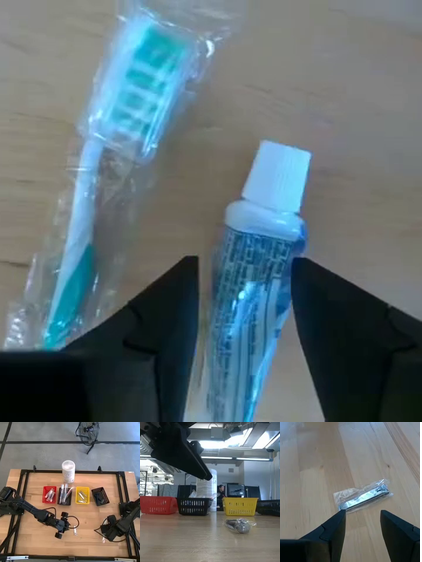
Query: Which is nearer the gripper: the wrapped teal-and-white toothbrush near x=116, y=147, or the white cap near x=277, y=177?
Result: white cap
